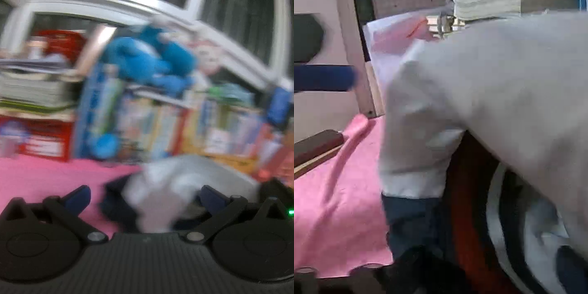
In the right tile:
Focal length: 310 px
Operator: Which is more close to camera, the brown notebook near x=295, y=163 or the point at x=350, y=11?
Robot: The brown notebook near x=295, y=163
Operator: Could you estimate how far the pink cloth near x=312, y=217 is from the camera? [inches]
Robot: 10.8 inches
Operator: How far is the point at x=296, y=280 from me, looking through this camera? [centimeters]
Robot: 8.3 centimeters
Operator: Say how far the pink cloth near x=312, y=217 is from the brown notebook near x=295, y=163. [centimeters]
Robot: 15.9 centimeters
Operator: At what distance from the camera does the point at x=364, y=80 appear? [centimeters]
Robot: 64.1 centimeters
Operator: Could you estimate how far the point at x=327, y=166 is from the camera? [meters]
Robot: 0.370 meters
